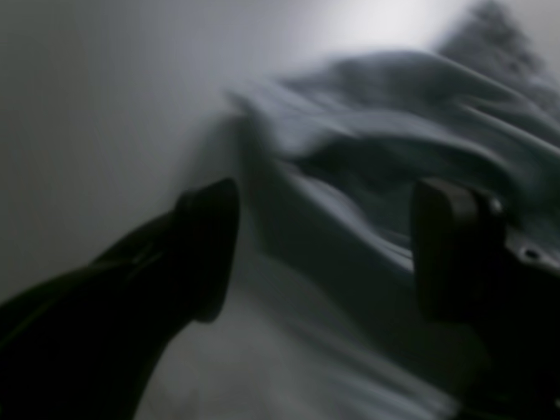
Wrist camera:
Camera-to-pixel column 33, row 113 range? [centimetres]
19.4 centimeters
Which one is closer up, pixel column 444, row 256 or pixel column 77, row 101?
pixel column 444, row 256
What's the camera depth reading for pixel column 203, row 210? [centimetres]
9.1 centimeters
